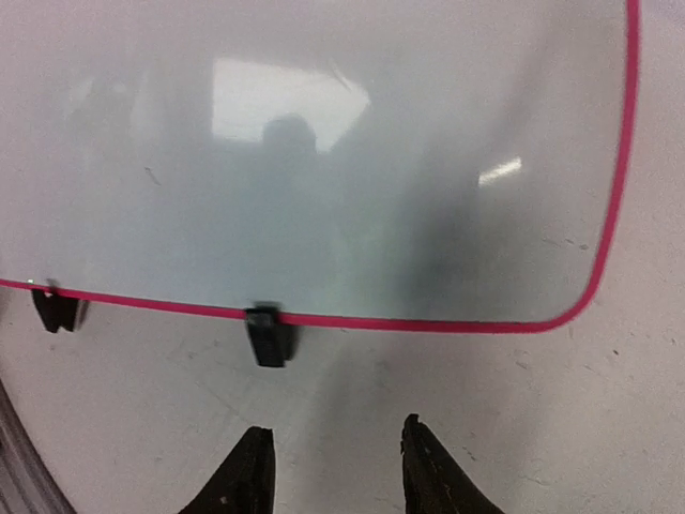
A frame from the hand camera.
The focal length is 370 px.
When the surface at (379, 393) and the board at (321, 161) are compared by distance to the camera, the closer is the board at (321, 161).
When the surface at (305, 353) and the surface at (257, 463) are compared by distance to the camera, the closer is the surface at (257, 463).
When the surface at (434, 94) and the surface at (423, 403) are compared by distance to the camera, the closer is the surface at (434, 94).
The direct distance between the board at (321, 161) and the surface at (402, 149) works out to 0.029 meters.
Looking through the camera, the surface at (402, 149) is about 0.120 meters away.
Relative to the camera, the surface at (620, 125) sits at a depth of 0.102 meters.
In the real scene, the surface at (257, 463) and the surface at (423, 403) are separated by 0.107 meters, point to point.
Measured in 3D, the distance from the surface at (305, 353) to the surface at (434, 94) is 0.133 meters.
